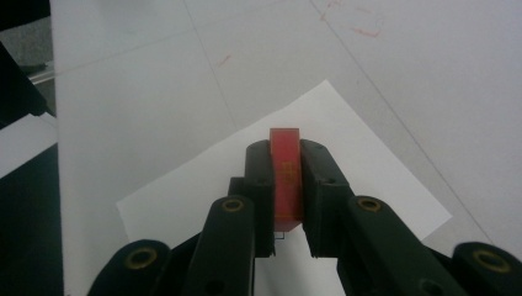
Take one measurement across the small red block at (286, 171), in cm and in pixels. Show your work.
Physical span ≈ 3.9 cm
Opposite edges: (284, 129), (289, 230)
Apparent span = √((289 - 284)² + (230 - 129)²) = 101 px
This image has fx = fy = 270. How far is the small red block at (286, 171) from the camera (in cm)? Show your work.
Depth = focal length × physical span / apparent span = 270 × 3.9 / 101 = 10.4 cm
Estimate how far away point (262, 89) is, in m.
0.175
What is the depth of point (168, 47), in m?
0.196
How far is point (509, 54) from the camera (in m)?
0.174
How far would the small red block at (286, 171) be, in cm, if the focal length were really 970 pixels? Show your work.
Depth = focal length × physical span / apparent span = 970 × 3.9 / 101 = 37.5 cm
